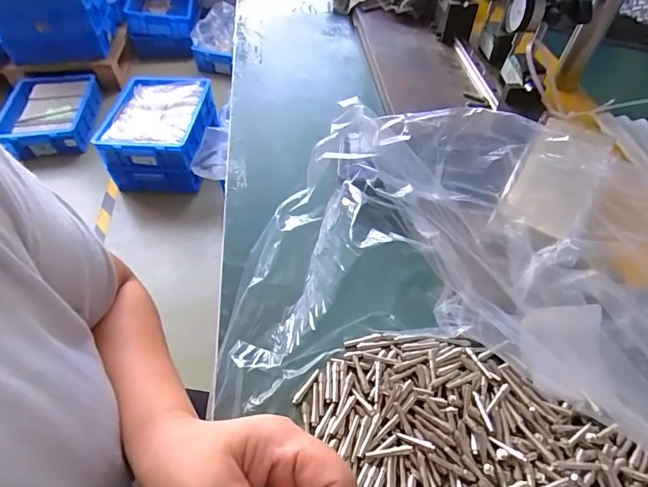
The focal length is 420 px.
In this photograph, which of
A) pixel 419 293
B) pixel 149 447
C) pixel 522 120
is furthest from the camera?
pixel 419 293

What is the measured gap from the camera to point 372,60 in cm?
59.1

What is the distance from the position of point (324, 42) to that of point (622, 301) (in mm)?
539

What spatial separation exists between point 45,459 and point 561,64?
0.598 metres

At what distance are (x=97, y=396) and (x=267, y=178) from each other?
26.8 cm

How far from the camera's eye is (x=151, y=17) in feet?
7.104

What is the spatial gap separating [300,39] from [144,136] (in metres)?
0.967

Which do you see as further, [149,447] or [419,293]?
[419,293]

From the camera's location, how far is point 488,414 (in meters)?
0.270

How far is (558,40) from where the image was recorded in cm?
65.1

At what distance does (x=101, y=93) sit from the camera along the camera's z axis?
1952mm

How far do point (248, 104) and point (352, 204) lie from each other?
0.959 ft

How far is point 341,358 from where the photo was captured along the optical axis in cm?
31.2

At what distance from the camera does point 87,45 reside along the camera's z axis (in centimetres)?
189.5

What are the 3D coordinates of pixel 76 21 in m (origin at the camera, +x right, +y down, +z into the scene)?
(-1.101, -0.984, 1.852)

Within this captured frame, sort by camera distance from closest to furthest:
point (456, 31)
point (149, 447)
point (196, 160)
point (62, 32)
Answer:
point (149, 447), point (456, 31), point (196, 160), point (62, 32)

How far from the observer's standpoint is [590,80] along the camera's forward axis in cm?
58.3

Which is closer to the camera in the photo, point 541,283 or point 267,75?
point 541,283

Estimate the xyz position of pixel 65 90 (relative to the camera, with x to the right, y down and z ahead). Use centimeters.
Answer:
(-112.3, -66.3, 181.2)

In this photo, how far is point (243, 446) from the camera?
207 mm

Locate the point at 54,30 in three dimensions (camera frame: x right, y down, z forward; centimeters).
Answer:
(-119.6, -94.2, 185.0)

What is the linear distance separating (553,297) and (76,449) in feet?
1.033

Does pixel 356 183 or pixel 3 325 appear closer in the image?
pixel 3 325
